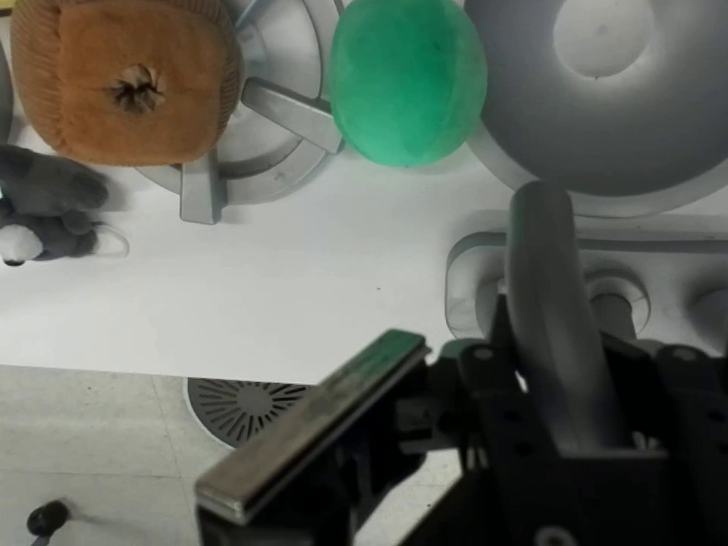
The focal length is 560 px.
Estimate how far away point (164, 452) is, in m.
1.344
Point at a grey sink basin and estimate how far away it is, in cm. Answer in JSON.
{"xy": [652, 92], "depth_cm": 29.3}
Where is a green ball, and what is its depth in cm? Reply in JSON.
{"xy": [409, 70], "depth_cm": 21.1}
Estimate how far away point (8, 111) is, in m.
0.284
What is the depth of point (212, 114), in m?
0.221
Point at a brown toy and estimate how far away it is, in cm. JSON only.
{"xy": [126, 63], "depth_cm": 19.2}
